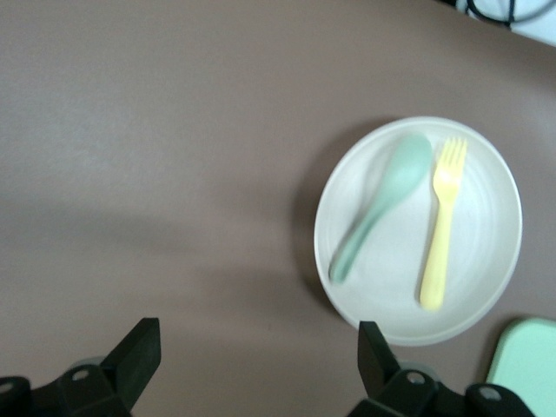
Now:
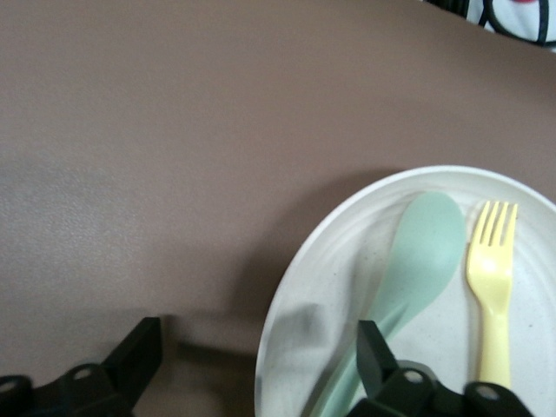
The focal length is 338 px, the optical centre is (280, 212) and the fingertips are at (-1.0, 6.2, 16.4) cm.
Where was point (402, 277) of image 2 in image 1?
[392, 184]
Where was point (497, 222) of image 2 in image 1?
[454, 150]
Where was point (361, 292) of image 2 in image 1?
[369, 193]
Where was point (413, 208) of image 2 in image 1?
[401, 144]
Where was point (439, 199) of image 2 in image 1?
[417, 137]
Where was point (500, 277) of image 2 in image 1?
[452, 184]
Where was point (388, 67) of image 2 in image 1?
[393, 48]
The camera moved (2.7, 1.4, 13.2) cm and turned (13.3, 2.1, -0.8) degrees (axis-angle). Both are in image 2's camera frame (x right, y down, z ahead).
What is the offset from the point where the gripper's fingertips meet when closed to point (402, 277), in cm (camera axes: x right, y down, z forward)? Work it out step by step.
Match in image 1: (392, 184)
Lens distortion: small
With the camera's turn undone = (392, 184) rotated by (-13.3, -2.1, 0.8) degrees = (379, 264)
Shift in x = 379 - 402 = -23 px
Pixels from centre = 379 - 280 = 99 px
Depth = (focal length · move right - pixels from centre · move ahead) / shift = (338 · 2.7 - 99 · 13.2) / (-23) = (912.6 - 1306.8) / (-23) = -394.2 / (-23) = 17.1 cm
Right of the camera = (x - centre x) · depth / focal length = (402 - 280) · 17.1 / 338 = 6.2 cm
Down from the camera = (y - centre y) · depth / focal length = (277 - 212) · 17.1 / 338 = 3.3 cm
Offset = (right, down, depth) - fingertips = (6.2, 3.3, 17.1) - (-1.0, 6.2, 16.4) = (7.2, -2.9, 0.7) cm
Would the fingertips close on that exact spot? no
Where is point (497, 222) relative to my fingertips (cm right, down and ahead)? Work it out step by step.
Match in image 1: (454, 150)
Lens distortion: small
With the camera's turn undone = (454, 150) rotated by (-13.3, -2.1, 0.8) degrees = (437, 232)
Shift in x = 437 - 497 = -60 px
Pixels from centre = 437 - 280 = 157 px
Depth = (focal length · move right - pixels from centre · move ahead) / shift = (338 · 2.7 - 157 · 13.2) / (-60) = (912.6 - 2072.4) / (-60) = -1159.8 / (-60) = 19.3 cm
Right of the camera = (x - centre x) · depth / focal length = (497 - 280) · 19.3 / 338 = 12.4 cm
Down from the camera = (y - centre y) · depth / focal length = (222 - 212) · 19.3 / 338 = 0.6 cm
Offset = (right, down, depth) - fingertips = (12.4, 0.6, 19.3) - (-1.0, 6.2, 16.4) = (13.4, -5.6, 2.9) cm
Would the fingertips close on that exact spot? no
